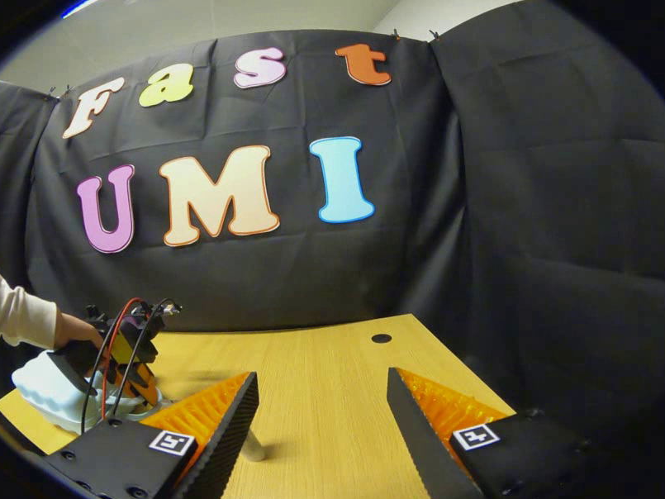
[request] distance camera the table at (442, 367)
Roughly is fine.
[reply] Approximately 0.51 meters.
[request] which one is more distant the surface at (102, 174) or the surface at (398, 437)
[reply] It would be the surface at (102, 174).
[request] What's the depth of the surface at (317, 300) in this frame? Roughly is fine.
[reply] Somewhere near 0.83 meters.
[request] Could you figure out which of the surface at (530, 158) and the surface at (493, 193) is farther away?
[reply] I'd go with the surface at (493, 193).
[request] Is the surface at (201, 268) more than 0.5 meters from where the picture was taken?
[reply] yep
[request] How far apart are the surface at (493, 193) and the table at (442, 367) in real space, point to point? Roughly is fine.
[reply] I'd say 0.69 meters.
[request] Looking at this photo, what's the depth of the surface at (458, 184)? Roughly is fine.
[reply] Approximately 0.92 meters.
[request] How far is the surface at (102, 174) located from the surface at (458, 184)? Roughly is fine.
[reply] Roughly 1.37 meters.
